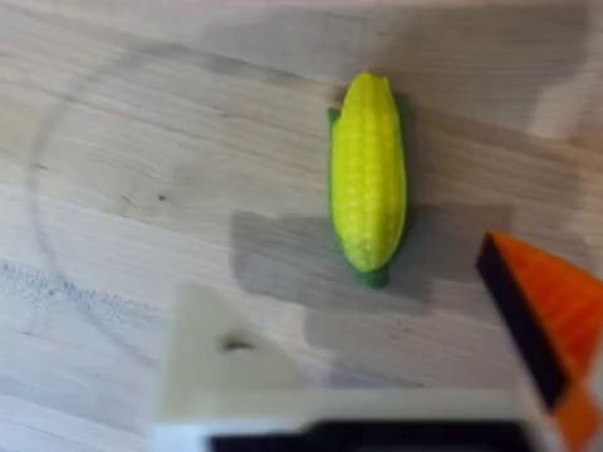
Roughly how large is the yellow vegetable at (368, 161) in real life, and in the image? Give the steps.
Actual size ≈ 8.6 cm
Edge pixels: (368, 73), (368, 273)
Size in the image = 273 − 73 = 200 px
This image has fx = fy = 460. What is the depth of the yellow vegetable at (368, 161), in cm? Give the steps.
Depth = focal length × actual size / size in the image = 460 × 8.6 / 200 = 19.8 cm
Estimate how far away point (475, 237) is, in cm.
21.9
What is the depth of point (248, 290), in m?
0.245
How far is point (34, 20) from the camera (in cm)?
22.5
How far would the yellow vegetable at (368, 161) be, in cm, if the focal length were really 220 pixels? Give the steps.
Depth = focal length × actual size / size in the image = 220 × 8.6 / 200 = 9.5 cm
